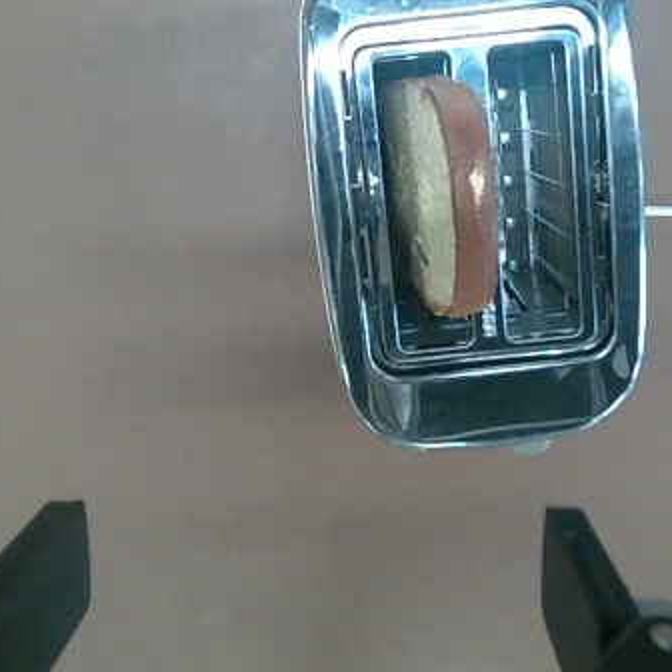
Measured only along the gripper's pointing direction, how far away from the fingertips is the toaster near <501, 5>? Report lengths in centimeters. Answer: Roughly 19.7 centimeters ahead of the tips.
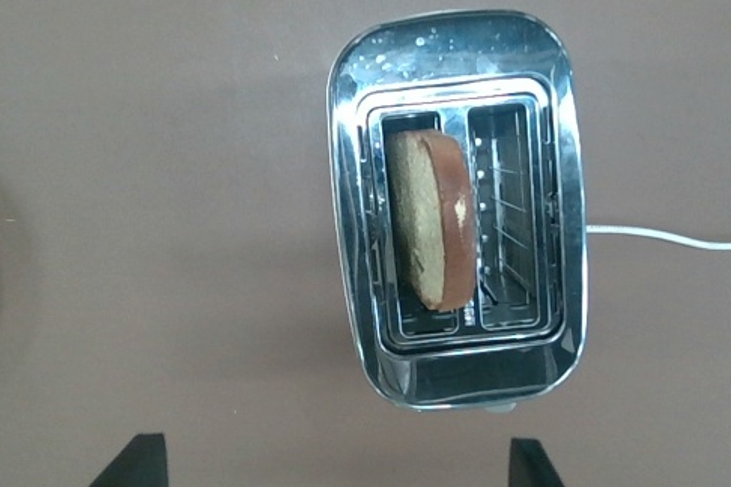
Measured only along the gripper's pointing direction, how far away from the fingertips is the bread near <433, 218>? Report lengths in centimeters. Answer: Roughly 16.4 centimeters ahead of the tips.
